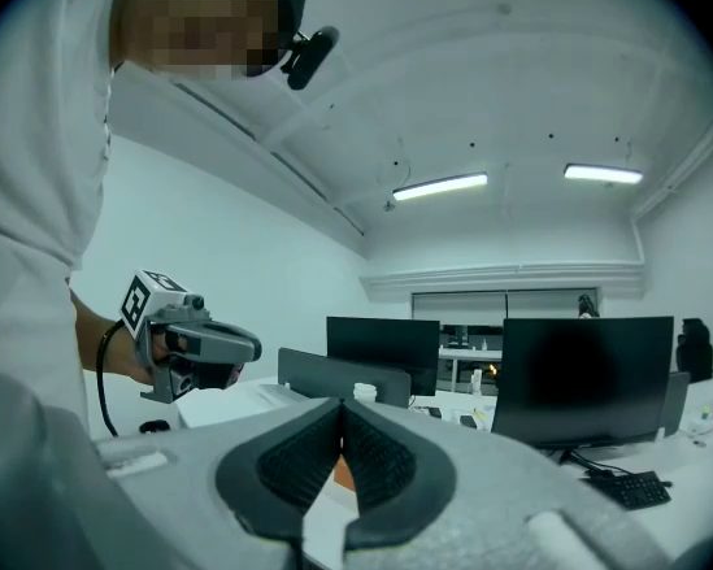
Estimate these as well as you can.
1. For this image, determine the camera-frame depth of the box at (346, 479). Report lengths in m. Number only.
0.39
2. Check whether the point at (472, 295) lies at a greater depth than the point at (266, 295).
Yes
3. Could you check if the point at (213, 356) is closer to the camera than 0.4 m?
Yes
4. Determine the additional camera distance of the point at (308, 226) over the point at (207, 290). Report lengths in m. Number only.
1.33
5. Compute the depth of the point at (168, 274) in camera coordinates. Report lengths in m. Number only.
1.17
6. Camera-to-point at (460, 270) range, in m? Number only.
3.03
